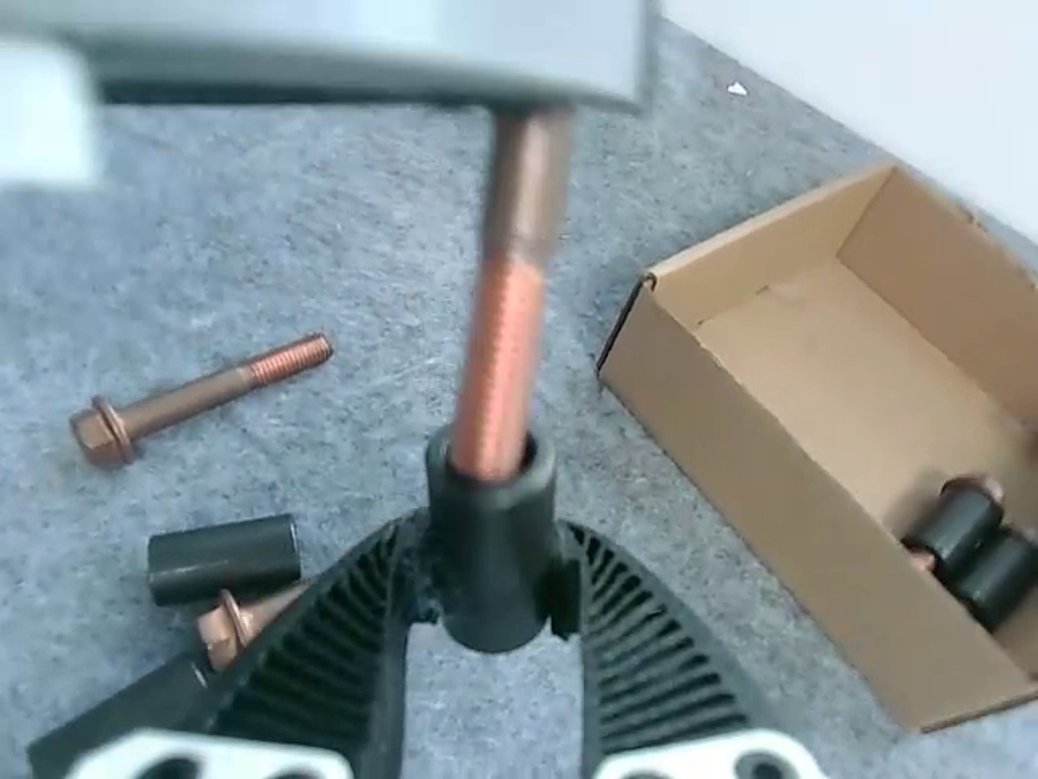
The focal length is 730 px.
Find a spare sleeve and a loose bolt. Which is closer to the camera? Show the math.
Spare sleeve: at (224, 557), depth ~ 18.1 cm
Loose bolt: at (195, 395), depth ~ 20.9 cm
Comparison: 18.1 < 20.9
Closer to the camera: spare sleeve
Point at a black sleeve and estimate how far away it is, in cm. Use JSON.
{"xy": [490, 520], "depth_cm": 9.7}
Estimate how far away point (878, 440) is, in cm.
27.5
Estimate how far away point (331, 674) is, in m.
0.087
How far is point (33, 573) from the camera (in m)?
0.180
